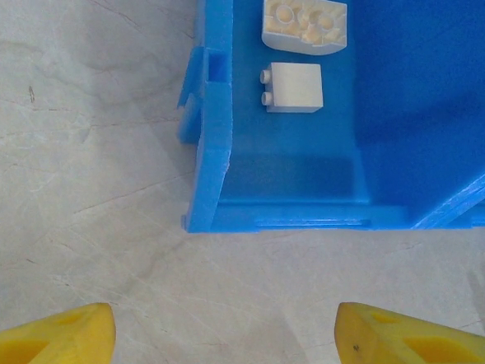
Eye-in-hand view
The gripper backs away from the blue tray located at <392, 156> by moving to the left.
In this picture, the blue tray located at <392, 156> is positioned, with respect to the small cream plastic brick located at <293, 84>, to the right.
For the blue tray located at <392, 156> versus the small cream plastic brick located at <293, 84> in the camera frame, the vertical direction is down.
